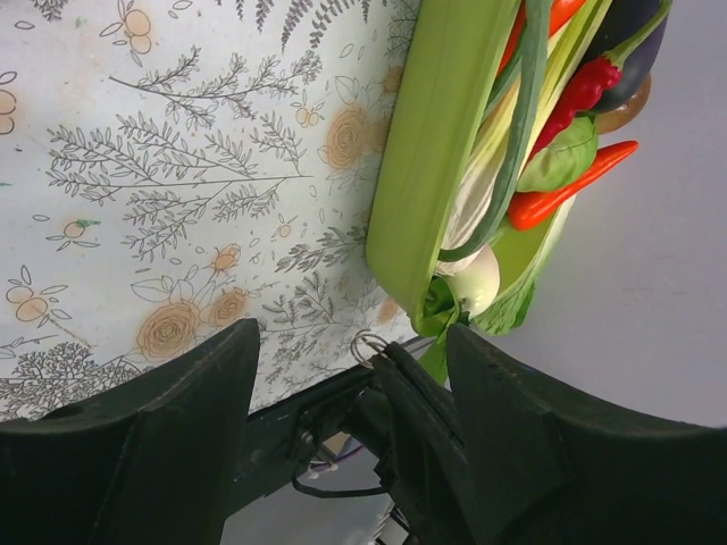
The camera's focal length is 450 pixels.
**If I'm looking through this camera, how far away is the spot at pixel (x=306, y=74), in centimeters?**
25.7

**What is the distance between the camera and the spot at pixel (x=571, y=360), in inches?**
24.8

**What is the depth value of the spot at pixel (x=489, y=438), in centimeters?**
9.9

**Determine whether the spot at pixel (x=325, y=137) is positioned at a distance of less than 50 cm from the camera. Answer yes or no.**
yes

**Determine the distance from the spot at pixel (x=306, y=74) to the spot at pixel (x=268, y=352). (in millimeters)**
207

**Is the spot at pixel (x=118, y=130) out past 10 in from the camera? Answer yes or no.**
no

